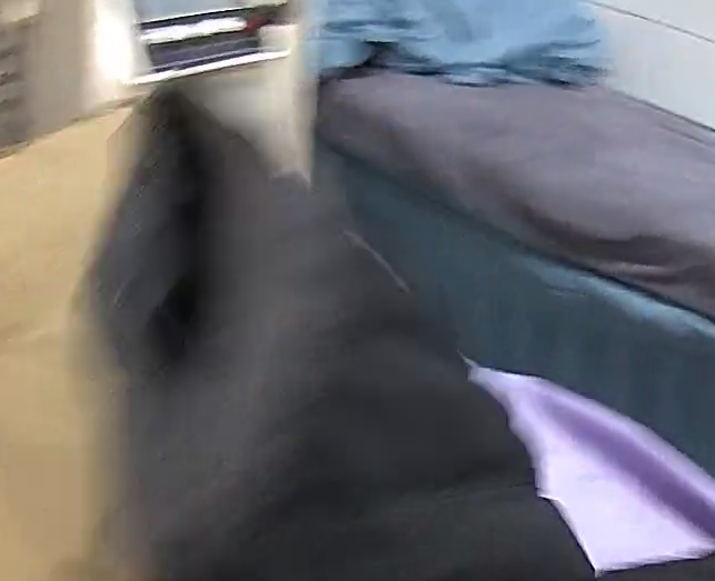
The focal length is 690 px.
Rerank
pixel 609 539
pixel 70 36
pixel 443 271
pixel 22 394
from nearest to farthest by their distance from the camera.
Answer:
pixel 22 394 → pixel 609 539 → pixel 70 36 → pixel 443 271

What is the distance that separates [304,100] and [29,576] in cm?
98.9

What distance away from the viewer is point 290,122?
111.5 centimetres

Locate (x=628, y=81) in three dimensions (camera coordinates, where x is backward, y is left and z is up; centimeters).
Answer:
(-163.5, -65.7, 57.6)

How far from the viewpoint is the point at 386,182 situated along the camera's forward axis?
1.277 meters

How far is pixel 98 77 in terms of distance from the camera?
0.856m

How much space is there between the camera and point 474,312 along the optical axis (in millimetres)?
1180

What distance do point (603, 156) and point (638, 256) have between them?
305 millimetres

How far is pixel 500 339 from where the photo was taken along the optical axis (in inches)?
45.12

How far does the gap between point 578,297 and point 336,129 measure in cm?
63.0

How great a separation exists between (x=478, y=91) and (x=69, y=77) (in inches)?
34.54

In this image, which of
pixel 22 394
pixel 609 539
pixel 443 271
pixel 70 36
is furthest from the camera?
pixel 443 271

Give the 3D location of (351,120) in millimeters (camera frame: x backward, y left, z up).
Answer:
(-1340, 24, 339)

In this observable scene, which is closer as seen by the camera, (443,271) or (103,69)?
(103,69)

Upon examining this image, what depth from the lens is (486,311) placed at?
1155mm

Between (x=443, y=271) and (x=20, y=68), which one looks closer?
(x=20, y=68)

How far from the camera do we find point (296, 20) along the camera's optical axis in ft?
3.445

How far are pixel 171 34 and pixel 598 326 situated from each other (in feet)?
2.524

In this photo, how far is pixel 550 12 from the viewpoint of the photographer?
5.427 ft

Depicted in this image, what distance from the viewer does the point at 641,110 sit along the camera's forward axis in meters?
1.468

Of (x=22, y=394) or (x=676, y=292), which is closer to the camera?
(x=22, y=394)

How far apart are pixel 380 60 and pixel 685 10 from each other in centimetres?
73.8

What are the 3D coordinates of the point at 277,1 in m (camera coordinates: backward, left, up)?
(-1.036, 0.151, 0.468)
